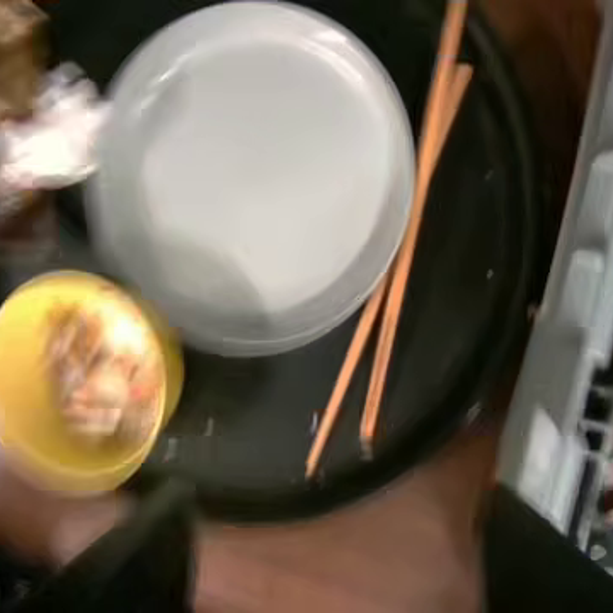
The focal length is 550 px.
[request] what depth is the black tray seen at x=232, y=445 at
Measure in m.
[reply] approximately 0.347 m
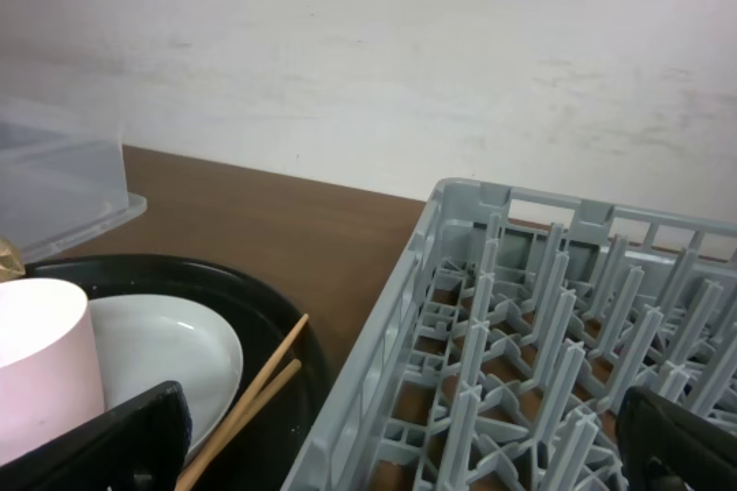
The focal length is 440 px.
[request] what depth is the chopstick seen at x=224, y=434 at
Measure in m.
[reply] approximately 0.260 m
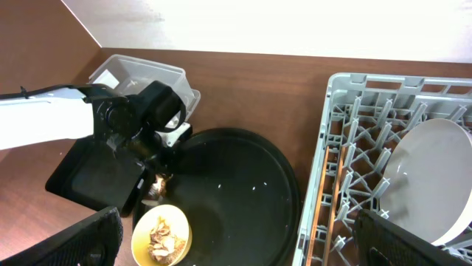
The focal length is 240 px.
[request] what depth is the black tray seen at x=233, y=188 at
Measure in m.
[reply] approximately 0.525 m
